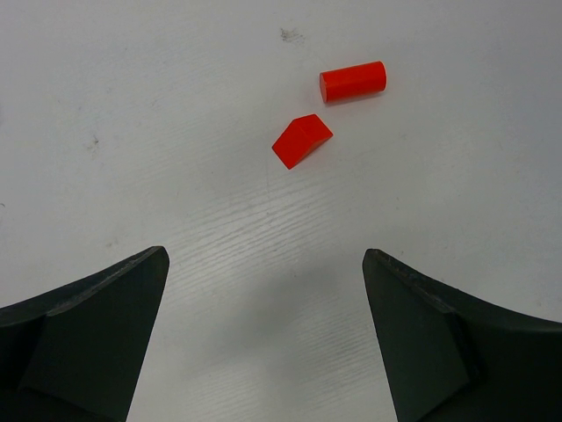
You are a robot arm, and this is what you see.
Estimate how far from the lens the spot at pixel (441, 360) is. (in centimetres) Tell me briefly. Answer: 8.0 cm.
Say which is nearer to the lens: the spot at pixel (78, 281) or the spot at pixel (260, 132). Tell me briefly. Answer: Looks like the spot at pixel (78, 281).
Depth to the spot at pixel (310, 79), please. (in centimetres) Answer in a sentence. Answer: I'd estimate 29.5 cm.
